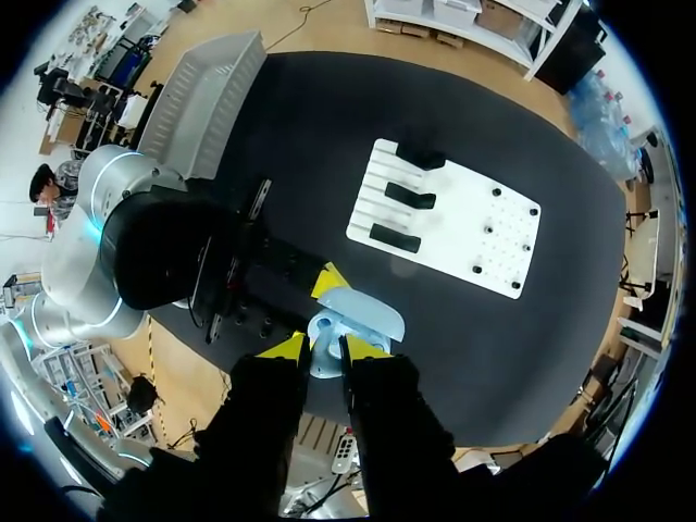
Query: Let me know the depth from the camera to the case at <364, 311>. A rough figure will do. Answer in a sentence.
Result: I'd say 111 millimetres.
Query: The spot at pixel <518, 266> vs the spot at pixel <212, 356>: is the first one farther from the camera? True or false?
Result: false
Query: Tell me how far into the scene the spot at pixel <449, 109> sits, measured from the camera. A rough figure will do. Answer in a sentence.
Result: Its depth is about 284 millimetres.
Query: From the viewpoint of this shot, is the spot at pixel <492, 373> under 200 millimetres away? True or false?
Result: false
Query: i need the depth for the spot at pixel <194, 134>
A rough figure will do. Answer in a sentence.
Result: I'd estimate 389 millimetres.
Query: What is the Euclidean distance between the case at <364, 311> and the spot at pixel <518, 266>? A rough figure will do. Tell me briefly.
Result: Close to 312 millimetres.
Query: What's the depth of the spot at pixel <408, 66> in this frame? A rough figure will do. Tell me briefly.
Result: Maybe 293 millimetres.
